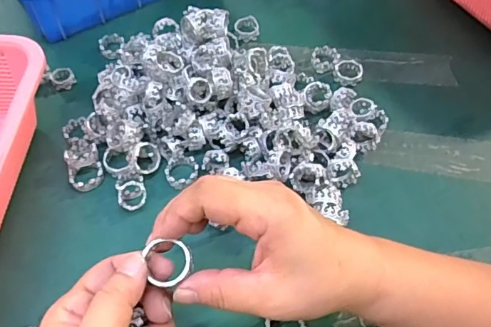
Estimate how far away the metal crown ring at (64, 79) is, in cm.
45.3
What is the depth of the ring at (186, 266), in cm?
25.3
